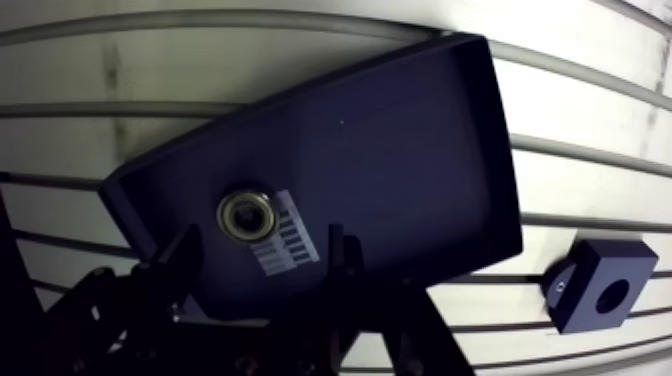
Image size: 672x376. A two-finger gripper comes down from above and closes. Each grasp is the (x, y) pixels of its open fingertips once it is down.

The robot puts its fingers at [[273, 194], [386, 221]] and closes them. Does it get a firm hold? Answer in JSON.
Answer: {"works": false, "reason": "finger_hits_object"}

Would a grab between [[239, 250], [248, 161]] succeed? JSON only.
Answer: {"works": true}

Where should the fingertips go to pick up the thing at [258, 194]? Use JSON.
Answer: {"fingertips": [[205, 193], [296, 229]]}

